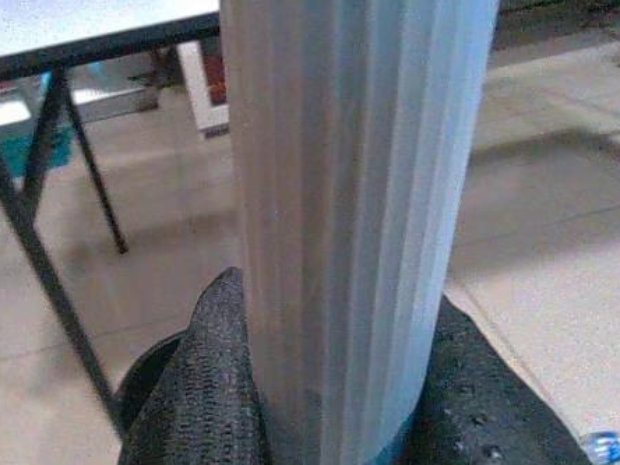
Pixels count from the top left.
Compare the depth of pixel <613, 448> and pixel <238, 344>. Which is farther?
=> Pixel <613, 448> is the farther one.
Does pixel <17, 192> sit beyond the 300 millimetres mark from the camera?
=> Yep
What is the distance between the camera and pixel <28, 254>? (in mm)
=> It's roughly 757 millimetres from the lens.
